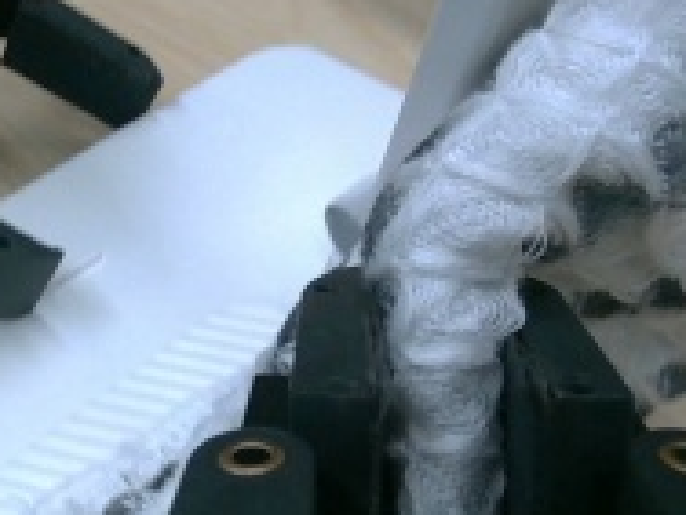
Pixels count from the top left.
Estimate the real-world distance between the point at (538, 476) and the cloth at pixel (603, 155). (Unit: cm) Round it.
Approximately 4cm.
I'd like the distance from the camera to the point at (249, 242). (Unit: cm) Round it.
Approximately 21cm.
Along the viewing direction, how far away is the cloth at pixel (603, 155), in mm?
Approximately 87mm.
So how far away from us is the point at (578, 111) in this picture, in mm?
Approximately 88mm.
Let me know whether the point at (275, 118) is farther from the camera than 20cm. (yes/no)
Yes.
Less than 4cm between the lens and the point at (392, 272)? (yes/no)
No.
